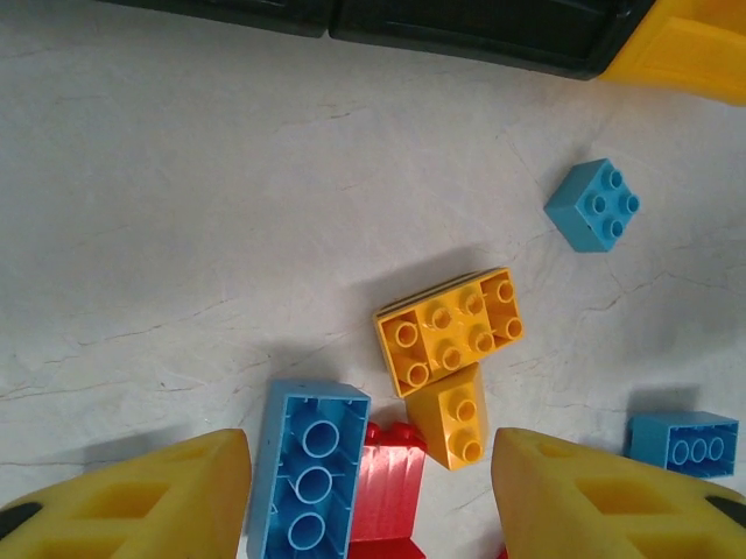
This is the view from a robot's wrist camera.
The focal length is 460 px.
Query: With the camera looking straight north, which compass direction, west or east, leads from the blue lego at x=591, y=209 toward the red lego at x=392, y=465?
Result: west
Query: If a crop box centered on the blue brick at x=692, y=443 were slid until it was centered on the red lego at x=392, y=465, would it slide right or left?
Result: left
Query: In normalised coordinates running from -1 at the left edge to +1 at the right edge, is the blue brick at x=692, y=443's horizontal coordinate positive or negative?
Result: positive
Query: If the robot must leave behind whichever item appears nearer the bottom of the photo, which of the blue lego at x=591, y=209 or the red lego at x=392, y=465 does it take?
Result: the blue lego
